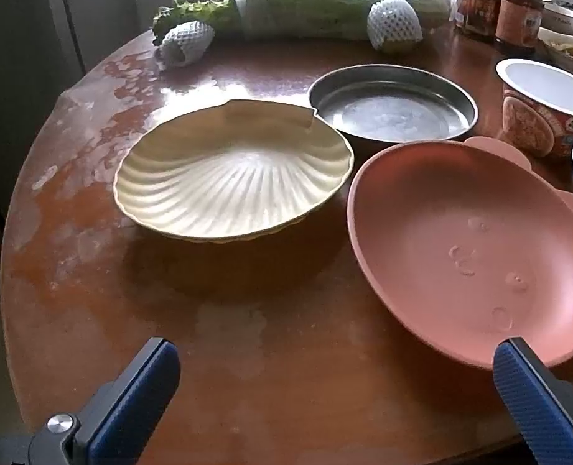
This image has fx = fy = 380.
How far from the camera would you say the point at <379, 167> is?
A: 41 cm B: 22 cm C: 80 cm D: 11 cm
B
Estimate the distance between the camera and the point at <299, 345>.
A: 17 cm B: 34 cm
A
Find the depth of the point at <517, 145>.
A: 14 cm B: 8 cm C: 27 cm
C
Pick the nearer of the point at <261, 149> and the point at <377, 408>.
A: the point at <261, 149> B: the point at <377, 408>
B
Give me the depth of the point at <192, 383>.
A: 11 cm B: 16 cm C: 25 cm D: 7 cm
B
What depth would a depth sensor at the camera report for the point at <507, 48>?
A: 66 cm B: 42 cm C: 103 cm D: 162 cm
B
